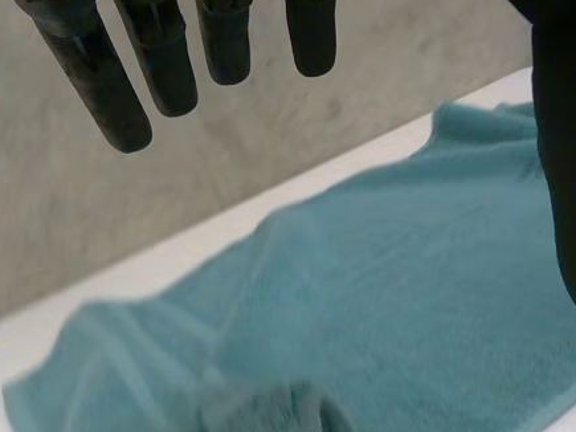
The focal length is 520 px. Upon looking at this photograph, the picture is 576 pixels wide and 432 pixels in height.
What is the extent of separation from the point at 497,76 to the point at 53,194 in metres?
0.775

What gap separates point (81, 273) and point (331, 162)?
39.1 centimetres

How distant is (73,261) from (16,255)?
0.211 ft

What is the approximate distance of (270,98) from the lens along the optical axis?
0.767 meters

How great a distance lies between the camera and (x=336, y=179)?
74.2 cm

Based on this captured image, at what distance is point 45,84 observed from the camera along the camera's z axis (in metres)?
0.641

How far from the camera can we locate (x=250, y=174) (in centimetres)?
77.3

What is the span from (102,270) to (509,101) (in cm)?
66.8

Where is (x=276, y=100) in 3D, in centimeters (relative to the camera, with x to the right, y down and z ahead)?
(-1.6, -16.7, 77.2)

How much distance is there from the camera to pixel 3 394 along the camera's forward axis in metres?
0.475

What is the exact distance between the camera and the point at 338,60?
0.806 m

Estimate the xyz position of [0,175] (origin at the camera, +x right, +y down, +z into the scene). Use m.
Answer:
(-0.335, -0.046, 0.634)

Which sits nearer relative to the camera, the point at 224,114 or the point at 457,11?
the point at 224,114

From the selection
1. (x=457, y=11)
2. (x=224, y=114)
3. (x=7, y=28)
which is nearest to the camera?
(x=7, y=28)

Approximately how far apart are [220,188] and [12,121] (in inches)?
10.44

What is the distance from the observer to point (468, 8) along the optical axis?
2.964 feet

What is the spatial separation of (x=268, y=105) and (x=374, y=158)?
0.569ft

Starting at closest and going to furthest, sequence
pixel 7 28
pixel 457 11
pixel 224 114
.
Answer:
pixel 7 28
pixel 224 114
pixel 457 11

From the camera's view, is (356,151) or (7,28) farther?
(356,151)

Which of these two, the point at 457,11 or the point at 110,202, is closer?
the point at 110,202

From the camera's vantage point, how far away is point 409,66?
86.7 cm

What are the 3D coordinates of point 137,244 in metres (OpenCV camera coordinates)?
(-0.202, 0.039, 0.715)

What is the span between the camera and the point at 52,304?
65.0cm
